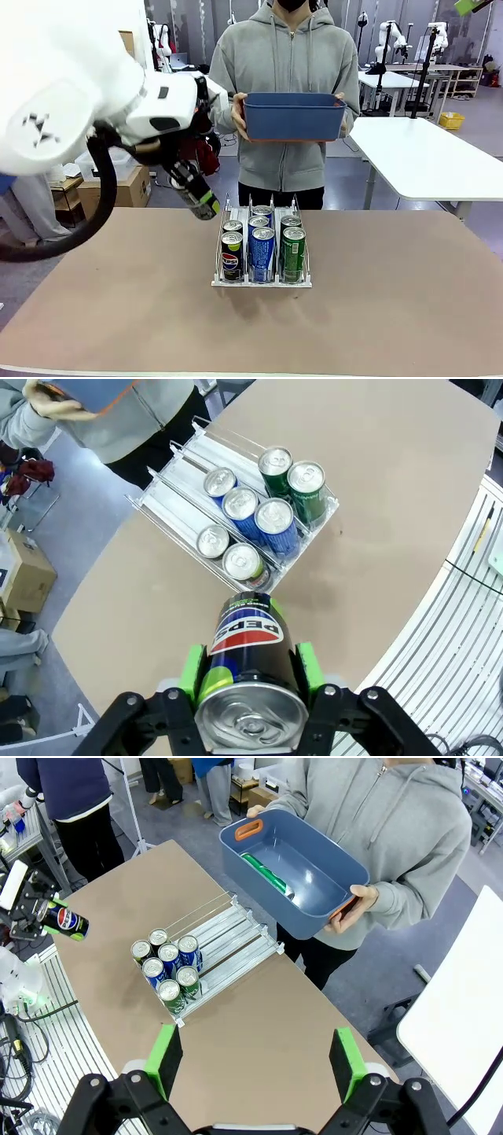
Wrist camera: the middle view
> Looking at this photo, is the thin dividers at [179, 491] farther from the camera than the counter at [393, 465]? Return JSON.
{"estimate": true}
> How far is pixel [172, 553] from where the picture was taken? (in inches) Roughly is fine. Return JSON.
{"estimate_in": 22}
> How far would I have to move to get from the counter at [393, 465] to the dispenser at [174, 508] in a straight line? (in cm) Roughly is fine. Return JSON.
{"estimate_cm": 46}
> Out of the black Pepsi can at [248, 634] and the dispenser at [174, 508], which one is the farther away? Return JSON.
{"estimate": "dispenser"}
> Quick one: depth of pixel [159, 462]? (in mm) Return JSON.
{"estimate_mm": 735}
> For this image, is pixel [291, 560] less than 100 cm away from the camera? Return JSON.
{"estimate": true}
